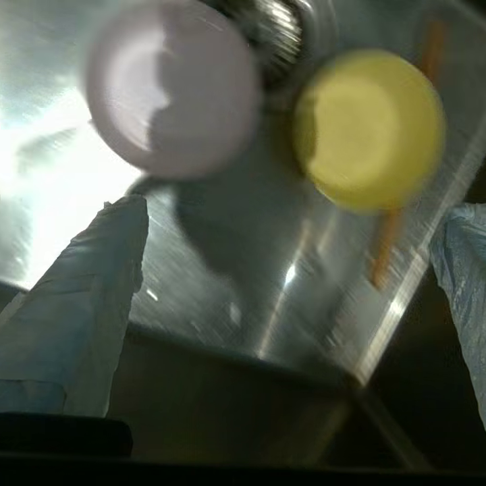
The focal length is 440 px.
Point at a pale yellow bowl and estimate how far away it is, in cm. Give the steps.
Location: (370, 113)
Edge pixels: (321, 191), (418, 70)
Apparent size = √((418 − 321)² + (191 − 70)²) = 155 px
True size ≈ 12.2 cm
Distance = focal length × true size / apparent size = 440 × 12.2 / 155 = 34.6 cm
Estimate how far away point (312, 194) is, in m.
0.382
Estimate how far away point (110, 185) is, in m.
0.346
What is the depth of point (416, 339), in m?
0.423
